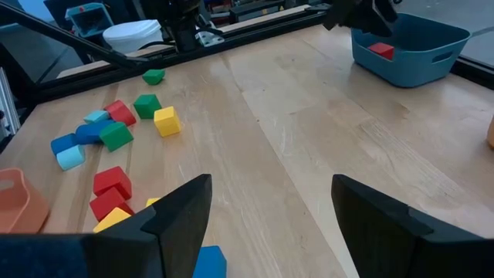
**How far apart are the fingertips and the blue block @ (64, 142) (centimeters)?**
39.2cm

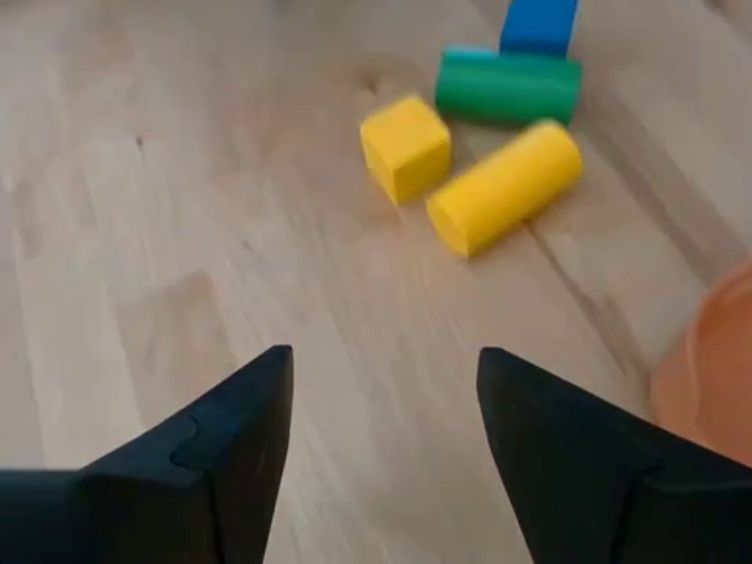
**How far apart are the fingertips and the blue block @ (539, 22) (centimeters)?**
19.5cm

